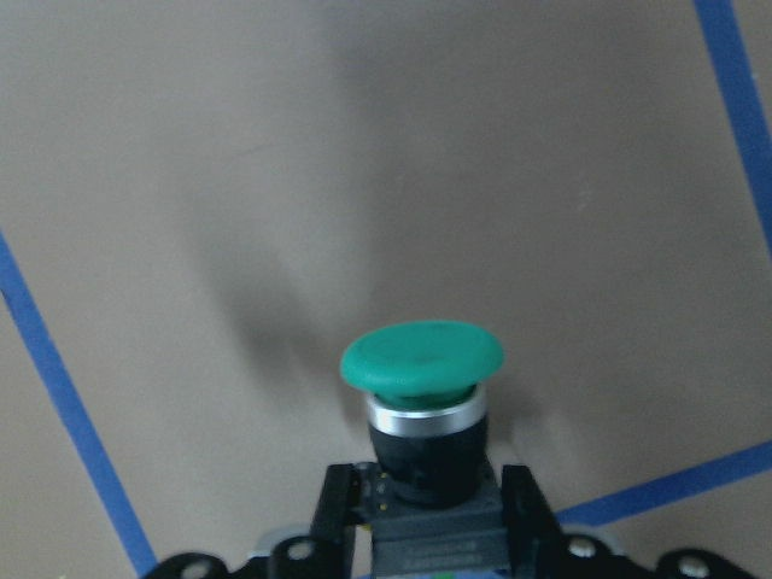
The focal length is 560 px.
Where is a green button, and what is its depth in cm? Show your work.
Pixel: (416, 364)
Endpoints: (340, 364), (501, 364)
Span in pixels = 501 - 340 = 161 px
Real span ≈ 4.0 cm
Distance = focal length * real span / span in pixels = 560 * 4.0 / 161 = 13.9 cm
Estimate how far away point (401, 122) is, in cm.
17.6
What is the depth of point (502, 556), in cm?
12.3
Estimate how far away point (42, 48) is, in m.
0.178
